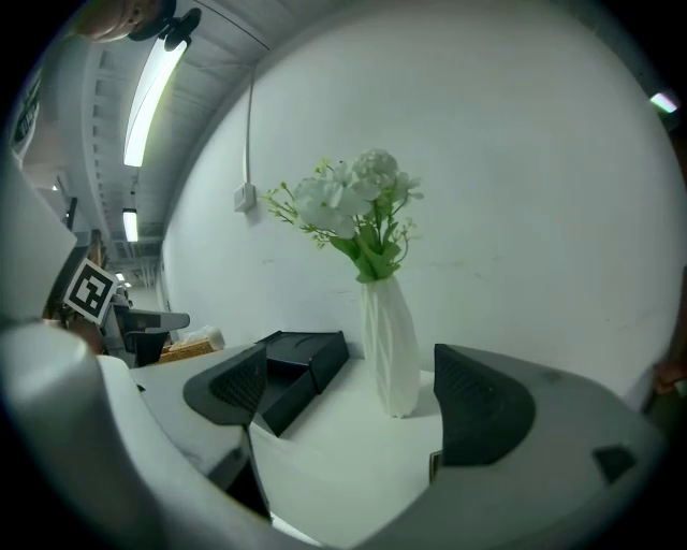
How far into the scene is the black box seen at [291, 360], counting from the camera in cm? roughly 31.7 cm
Depth reading at the point at [391, 413] in cm? roughly 18.8 cm
Is the point at [437, 159] more in the foreground than the point at [370, 279]? no
the depth at the point at [199, 217] in cm? roughly 85.9 cm
Give me the range from the camera to the point at [393, 154]. Answer in cm. roughly 30.9 cm
